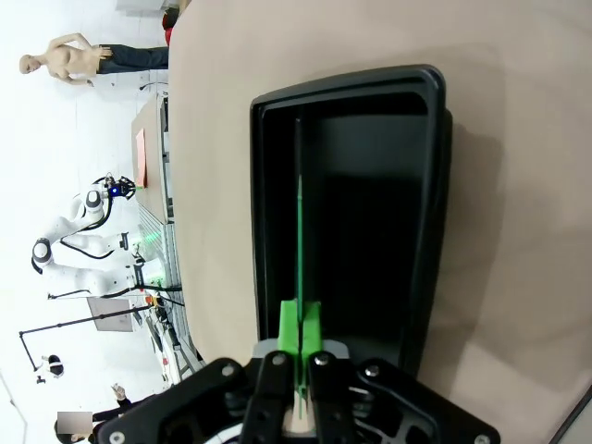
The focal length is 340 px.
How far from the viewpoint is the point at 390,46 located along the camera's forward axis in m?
0.141

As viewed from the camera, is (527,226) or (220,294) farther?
(220,294)

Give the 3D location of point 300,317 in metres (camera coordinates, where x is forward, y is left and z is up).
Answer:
(0.135, -0.002, -0.036)

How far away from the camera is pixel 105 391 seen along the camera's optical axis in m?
2.677

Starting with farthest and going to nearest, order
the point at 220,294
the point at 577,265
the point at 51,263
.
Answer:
1. the point at 51,263
2. the point at 220,294
3. the point at 577,265

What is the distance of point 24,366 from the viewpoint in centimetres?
219.3

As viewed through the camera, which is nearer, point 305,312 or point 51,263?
point 305,312

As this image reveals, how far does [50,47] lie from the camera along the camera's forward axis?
5.843 feet

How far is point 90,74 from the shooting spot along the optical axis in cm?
208.4

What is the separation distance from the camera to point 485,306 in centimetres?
12.3

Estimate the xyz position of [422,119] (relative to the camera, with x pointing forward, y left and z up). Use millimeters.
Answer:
(134, -57, 49)

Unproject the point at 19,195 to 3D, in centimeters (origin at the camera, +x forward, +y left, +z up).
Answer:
(217.7, 241.5, 31.4)

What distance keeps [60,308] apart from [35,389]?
948mm

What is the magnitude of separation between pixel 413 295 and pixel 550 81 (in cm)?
9.8

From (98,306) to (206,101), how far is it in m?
2.339

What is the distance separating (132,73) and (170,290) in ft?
7.426

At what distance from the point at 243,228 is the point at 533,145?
0.259m

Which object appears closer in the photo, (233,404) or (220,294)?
(233,404)

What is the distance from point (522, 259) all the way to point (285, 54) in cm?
20.0

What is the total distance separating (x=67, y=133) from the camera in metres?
2.355

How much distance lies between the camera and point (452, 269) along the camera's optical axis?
13.5cm

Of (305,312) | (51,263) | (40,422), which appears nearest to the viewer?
(305,312)

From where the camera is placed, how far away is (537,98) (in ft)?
0.295
